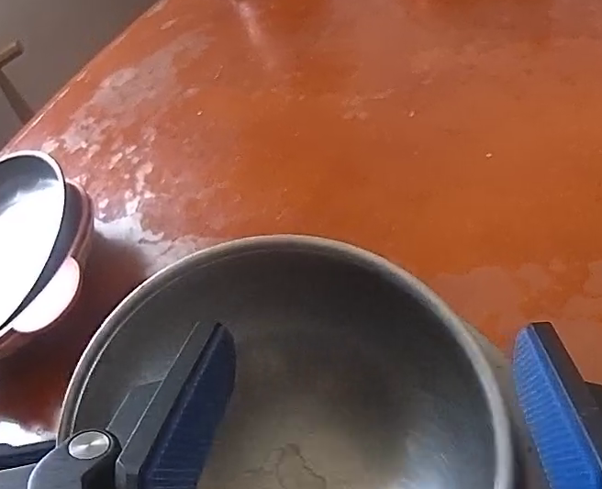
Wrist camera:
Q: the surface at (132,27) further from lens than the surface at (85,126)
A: yes
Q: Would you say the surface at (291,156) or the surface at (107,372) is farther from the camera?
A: The more distant is the surface at (291,156).
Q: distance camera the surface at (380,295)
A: Depth: 15.2 centimetres.
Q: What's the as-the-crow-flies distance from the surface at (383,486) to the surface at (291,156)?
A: It's about 20.5 centimetres.
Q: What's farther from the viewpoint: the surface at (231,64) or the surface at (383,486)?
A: The surface at (231,64) sits farther back.
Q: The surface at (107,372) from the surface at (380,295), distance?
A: I'd say 8.3 centimetres.
